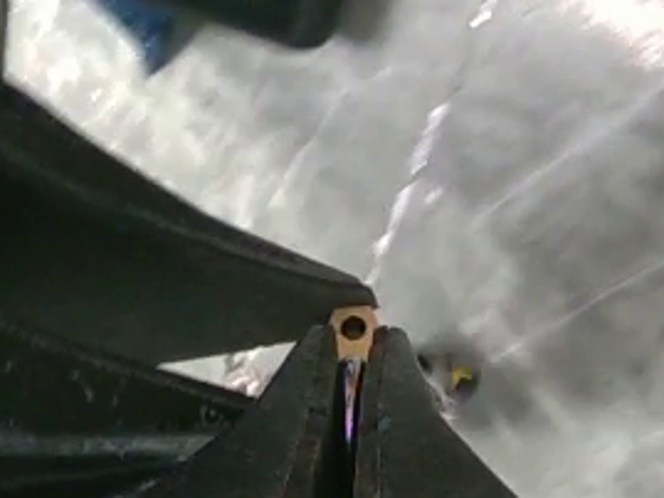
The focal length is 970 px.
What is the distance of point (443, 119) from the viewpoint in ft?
0.728

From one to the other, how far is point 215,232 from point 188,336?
0.024 meters

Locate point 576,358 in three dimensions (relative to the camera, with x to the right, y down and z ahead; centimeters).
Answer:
(5.2, 2.3, 20.3)

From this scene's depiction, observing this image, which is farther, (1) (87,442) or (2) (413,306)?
(2) (413,306)

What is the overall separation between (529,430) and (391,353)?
0.322 ft

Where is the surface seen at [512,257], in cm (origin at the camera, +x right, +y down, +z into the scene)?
(4.0, 0.2, 21.2)

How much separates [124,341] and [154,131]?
0.541 ft

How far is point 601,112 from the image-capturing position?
187mm

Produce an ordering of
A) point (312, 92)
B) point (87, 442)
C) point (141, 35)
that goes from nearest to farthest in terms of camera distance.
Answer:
point (87, 442) → point (312, 92) → point (141, 35)

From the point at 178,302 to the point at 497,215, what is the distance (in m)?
0.080

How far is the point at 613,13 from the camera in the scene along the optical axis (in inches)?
7.14

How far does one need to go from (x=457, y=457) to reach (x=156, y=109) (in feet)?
0.822

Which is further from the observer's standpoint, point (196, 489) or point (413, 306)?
point (413, 306)

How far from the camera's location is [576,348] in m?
0.203

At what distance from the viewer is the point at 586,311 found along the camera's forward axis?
19.9cm

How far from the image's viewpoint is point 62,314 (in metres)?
0.166

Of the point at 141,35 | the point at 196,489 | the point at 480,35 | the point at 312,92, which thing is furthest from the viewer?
the point at 141,35

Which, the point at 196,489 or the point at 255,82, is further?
the point at 255,82

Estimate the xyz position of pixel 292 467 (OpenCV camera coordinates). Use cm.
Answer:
(-0.4, 2.1, 9.2)

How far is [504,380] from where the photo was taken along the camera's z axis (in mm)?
221

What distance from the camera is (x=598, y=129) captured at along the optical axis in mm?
189

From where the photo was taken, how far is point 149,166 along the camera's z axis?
0.335 m

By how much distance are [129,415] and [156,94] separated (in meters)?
0.207
